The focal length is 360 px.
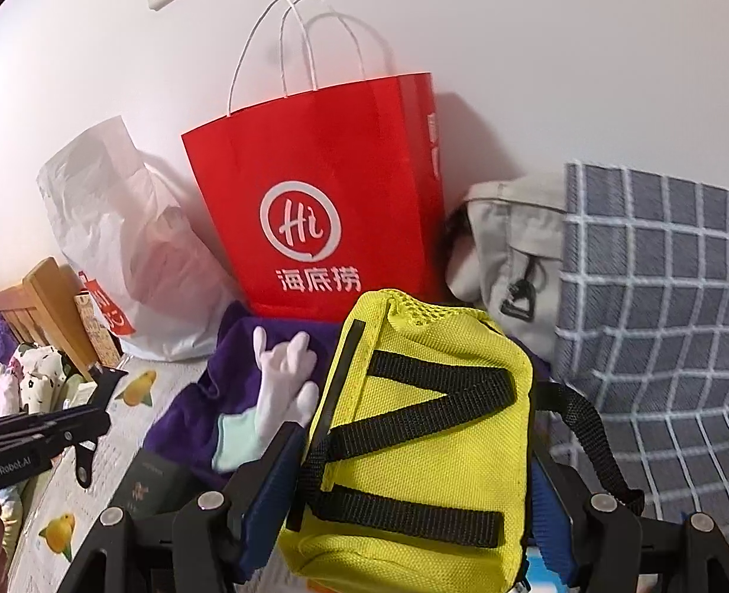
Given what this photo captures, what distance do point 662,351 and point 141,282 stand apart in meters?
0.519

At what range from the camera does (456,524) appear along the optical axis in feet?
0.262

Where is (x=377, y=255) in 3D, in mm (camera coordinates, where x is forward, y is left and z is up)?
(337, -12, 38)

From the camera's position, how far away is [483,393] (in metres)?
0.103

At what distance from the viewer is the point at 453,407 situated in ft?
0.335

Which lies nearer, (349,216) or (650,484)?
(650,484)

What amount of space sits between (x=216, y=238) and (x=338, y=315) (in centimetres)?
25.7

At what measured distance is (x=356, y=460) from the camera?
3.86 inches

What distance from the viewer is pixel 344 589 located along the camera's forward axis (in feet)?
0.262

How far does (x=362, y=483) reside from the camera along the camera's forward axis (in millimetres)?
94

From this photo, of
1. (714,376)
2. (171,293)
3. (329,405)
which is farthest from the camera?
(171,293)

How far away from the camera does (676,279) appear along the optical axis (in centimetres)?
20.4

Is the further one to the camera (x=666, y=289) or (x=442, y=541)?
(x=666, y=289)

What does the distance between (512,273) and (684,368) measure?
0.616ft

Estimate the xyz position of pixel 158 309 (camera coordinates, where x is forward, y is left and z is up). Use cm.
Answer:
(38.1, 24.4, -0.9)

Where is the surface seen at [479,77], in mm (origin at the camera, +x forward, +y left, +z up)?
(316, -110, 231)

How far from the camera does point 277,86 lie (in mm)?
375

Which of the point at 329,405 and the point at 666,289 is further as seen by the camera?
the point at 666,289

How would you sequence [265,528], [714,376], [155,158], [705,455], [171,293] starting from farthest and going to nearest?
1. [155,158]
2. [171,293]
3. [714,376]
4. [705,455]
5. [265,528]

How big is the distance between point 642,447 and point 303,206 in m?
0.368

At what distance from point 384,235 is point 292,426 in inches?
9.50

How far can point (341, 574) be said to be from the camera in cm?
7.7

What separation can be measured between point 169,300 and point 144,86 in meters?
0.336
